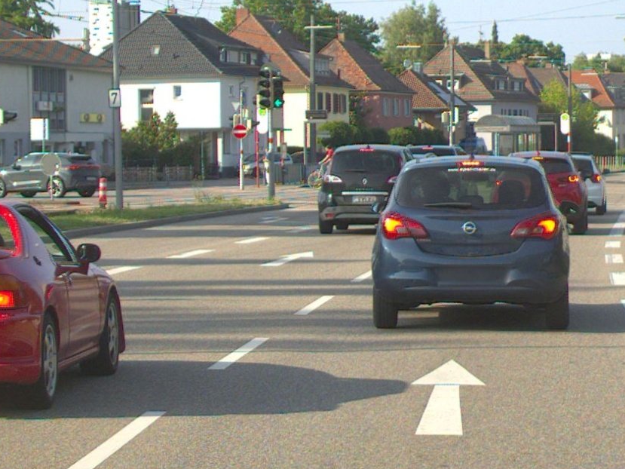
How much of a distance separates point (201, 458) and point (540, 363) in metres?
6.07

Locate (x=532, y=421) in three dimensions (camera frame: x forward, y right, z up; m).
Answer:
(14.44, 1.23, -1.04)

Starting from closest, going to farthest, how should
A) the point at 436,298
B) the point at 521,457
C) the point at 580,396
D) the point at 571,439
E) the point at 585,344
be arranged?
the point at 521,457
the point at 571,439
the point at 580,396
the point at 585,344
the point at 436,298

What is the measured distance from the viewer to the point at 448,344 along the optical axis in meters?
19.9

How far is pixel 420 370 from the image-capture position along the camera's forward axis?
17.7 meters

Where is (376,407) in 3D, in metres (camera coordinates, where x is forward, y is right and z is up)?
(15.23, 0.38, -1.01)

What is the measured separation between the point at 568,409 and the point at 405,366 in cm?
297

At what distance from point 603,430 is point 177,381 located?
3.72 m

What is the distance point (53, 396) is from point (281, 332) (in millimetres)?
6797

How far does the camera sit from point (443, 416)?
14542 millimetres

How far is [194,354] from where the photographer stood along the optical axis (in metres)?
18.9

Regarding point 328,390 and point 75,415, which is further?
point 328,390

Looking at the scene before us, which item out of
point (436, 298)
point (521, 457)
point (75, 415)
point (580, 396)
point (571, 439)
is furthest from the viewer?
point (436, 298)

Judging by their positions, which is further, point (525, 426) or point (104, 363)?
point (104, 363)

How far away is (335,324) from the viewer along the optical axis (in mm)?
22154

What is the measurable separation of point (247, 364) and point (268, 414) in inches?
130

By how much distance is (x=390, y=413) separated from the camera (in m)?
15.0

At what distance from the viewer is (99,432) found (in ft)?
45.3

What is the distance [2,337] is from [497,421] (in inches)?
110

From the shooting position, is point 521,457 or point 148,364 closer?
point 521,457

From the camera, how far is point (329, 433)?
1385 centimetres

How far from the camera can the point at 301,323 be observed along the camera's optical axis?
22097 mm

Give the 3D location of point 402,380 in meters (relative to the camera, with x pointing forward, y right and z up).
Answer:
(17.10, 0.60, -0.96)
